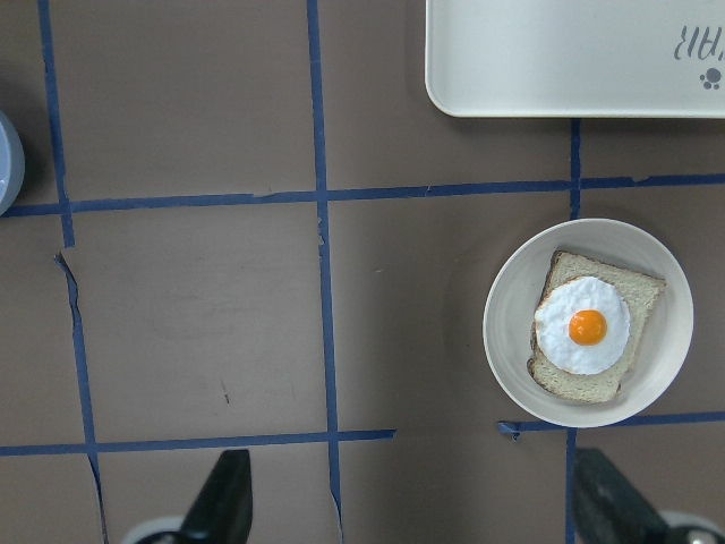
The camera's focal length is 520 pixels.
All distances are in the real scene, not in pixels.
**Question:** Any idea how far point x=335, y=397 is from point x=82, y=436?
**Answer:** The direct distance between point x=335, y=397 and point x=82, y=436 works out to 10 inches.

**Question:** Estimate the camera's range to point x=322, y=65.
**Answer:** From the viewpoint of this photo, point x=322, y=65 is 19 inches away.

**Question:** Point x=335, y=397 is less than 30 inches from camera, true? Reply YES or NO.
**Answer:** YES.

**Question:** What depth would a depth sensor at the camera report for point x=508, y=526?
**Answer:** The camera is separated from point x=508, y=526 by 21 inches.

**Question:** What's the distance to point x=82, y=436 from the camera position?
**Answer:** Point x=82, y=436 lies at roughly 21 inches from the camera.

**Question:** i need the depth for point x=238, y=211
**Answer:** Point x=238, y=211 appears at a camera distance of 20 inches.

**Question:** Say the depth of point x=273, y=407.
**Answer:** From the viewpoint of this photo, point x=273, y=407 is 21 inches away.

